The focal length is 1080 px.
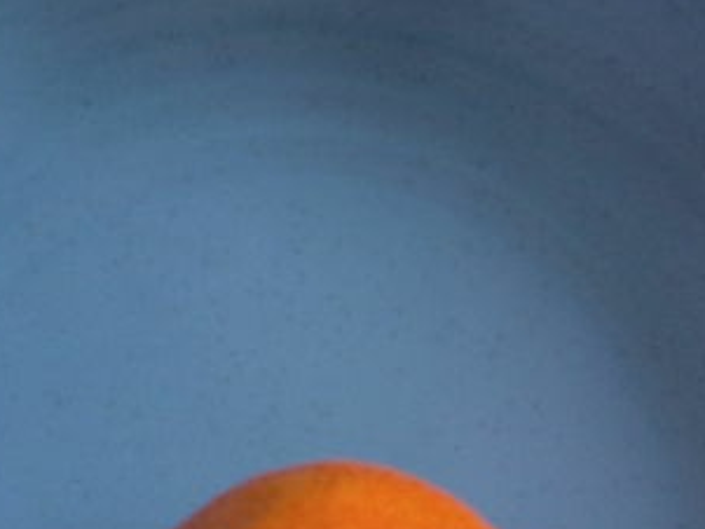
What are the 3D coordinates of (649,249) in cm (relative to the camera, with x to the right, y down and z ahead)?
(5.0, -0.3, 18.9)

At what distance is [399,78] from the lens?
0.608ft

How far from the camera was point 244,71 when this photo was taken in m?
0.18

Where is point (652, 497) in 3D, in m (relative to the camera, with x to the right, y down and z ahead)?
(0.050, 0.039, 0.191)

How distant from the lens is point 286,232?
188mm

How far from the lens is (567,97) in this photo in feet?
0.61

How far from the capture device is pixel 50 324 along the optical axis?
0.19 meters

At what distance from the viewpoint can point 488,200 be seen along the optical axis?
189mm

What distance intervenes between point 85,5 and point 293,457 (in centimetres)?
8.5

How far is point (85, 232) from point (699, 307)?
10.5 cm

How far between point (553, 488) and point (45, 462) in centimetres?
8.8

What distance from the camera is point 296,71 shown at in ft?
0.60

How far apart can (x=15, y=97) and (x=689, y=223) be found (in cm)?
11.5

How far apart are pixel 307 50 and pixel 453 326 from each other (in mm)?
53

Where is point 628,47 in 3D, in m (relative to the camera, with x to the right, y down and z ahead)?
(0.044, -0.035, 0.178)

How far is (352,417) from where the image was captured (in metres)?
0.19

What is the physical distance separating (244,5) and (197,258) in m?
0.04

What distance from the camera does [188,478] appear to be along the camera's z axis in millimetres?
189
